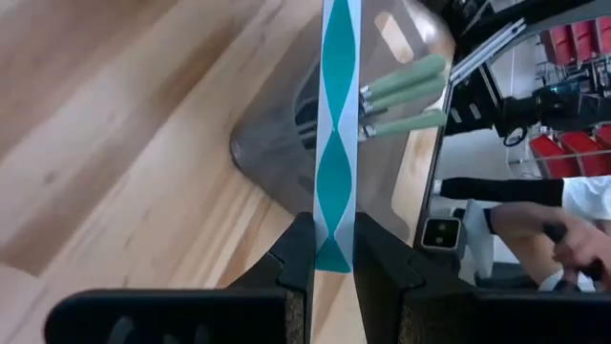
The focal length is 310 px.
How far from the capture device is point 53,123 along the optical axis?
15.6cm

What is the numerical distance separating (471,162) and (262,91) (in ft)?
10.662

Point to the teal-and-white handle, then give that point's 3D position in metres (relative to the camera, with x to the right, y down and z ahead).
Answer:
(333,243), at (0.008, 0.020, 0.093)

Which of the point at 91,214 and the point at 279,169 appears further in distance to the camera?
the point at 279,169

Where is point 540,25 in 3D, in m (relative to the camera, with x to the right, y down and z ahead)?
(0.403, -0.258, 0.528)

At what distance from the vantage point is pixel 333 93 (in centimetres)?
9.2

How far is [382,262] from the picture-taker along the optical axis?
0.232 ft

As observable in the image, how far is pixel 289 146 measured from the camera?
0.833 ft

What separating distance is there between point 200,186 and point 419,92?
8.32 inches

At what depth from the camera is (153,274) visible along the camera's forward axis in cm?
18.0

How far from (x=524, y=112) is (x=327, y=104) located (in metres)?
0.772

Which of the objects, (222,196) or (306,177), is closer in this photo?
(222,196)

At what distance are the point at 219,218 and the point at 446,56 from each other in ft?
1.747

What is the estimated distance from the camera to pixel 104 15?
0.585ft

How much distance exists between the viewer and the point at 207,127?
0.216 metres

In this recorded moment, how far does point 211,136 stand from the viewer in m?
0.217

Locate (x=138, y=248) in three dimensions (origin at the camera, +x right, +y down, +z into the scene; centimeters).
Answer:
(-9.7, 4.3, 17.7)

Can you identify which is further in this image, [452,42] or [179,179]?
[452,42]
